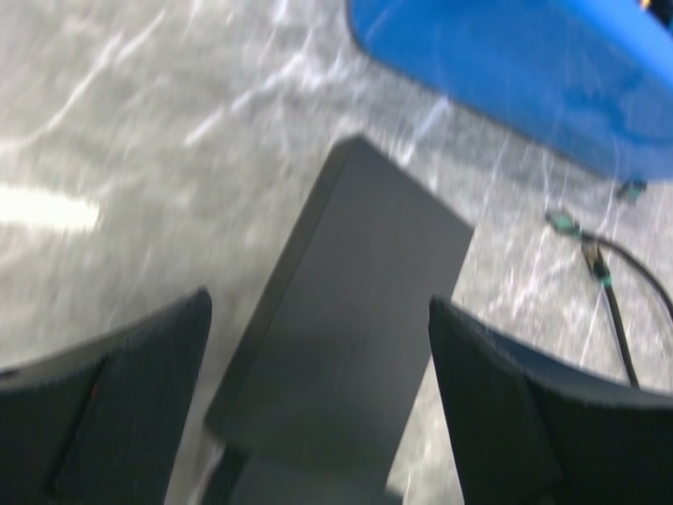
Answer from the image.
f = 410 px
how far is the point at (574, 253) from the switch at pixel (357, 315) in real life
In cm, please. approx. 26 centimeters
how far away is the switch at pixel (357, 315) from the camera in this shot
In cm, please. approx. 21 centimeters
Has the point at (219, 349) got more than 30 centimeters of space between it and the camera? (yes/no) no
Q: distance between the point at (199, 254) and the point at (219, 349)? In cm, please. approx. 5 centimeters
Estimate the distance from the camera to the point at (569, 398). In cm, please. approx. 6 centimeters
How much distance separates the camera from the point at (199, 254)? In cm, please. approx. 19 centimeters
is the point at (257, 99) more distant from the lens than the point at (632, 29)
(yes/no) yes
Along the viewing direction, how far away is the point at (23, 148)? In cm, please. approx. 16 centimeters
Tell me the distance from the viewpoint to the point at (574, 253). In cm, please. approx. 36 centimeters
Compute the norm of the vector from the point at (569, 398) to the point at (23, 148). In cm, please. approx. 19 centimeters
